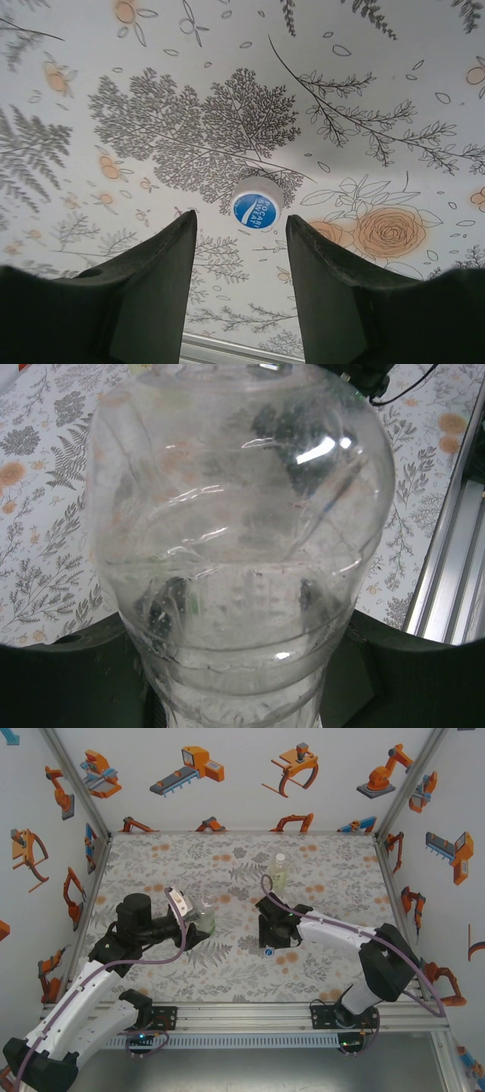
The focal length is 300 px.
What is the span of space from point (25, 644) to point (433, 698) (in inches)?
16.76

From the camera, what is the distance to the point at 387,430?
43.7 cm

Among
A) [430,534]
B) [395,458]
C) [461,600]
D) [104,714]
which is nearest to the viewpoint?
[104,714]

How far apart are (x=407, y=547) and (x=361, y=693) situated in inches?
13.89

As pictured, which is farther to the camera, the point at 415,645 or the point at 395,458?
the point at 395,458

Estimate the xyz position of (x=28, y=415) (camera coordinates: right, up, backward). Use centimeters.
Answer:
(-34.3, 21.2, -47.7)

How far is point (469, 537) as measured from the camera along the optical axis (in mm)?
374

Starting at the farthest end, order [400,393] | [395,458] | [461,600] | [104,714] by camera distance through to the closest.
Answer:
[400,393], [395,458], [461,600], [104,714]

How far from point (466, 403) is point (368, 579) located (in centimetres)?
33.1

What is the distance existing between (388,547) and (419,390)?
0.918 feet

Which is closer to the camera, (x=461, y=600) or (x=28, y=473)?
(x=461, y=600)

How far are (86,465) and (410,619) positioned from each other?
0.484m

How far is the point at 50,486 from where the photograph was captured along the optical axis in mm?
427

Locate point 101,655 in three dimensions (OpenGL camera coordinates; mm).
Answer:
(-31, -25, -67)

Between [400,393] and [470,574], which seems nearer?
[470,574]

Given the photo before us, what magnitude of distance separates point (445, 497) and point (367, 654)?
1.377ft

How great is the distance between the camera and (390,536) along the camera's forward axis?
37.8 centimetres

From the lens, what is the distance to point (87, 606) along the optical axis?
36.3 centimetres

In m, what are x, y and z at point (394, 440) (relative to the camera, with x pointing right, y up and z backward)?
(0.227, 0.156, -0.431)

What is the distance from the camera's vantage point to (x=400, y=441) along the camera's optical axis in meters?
0.429

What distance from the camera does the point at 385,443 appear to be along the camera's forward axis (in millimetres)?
419

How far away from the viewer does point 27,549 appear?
0.393m

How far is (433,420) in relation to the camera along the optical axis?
0.440 m
